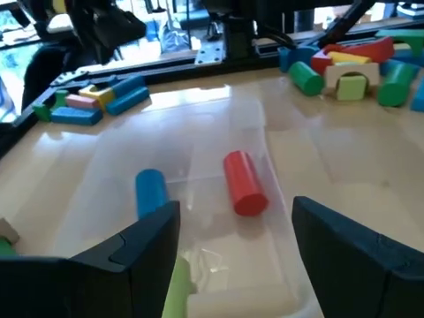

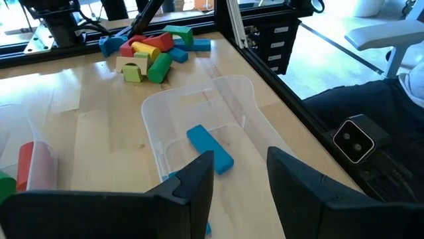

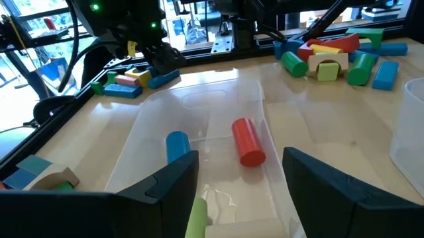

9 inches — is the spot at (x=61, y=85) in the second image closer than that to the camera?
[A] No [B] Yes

A

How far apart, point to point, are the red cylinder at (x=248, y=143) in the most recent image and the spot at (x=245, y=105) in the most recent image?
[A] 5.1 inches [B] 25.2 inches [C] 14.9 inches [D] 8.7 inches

A

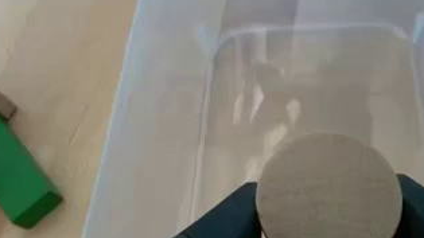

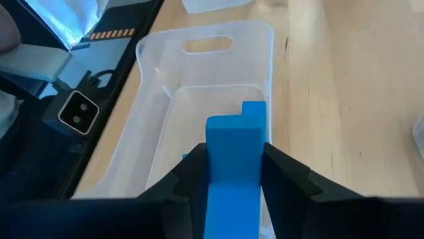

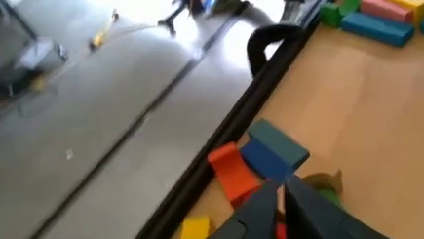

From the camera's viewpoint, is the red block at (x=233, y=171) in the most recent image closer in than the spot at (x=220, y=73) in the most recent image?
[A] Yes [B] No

A

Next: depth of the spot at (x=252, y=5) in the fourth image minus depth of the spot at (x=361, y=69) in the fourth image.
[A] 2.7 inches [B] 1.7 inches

B

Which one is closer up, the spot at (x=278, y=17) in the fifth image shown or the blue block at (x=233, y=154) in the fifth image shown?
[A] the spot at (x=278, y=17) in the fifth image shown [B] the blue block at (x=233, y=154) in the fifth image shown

B

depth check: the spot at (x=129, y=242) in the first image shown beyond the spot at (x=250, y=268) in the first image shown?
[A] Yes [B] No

B

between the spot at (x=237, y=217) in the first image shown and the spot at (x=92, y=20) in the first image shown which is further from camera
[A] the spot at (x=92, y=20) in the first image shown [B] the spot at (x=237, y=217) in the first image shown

A

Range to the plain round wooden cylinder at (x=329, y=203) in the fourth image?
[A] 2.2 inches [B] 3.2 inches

B

